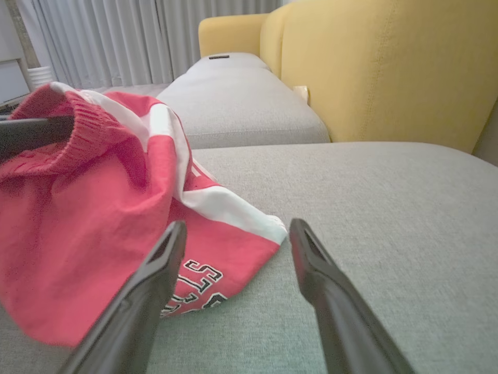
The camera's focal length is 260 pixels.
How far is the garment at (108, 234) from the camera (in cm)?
16.7
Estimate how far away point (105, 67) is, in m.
3.458
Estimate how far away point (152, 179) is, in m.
0.166
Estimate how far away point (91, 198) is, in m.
0.153
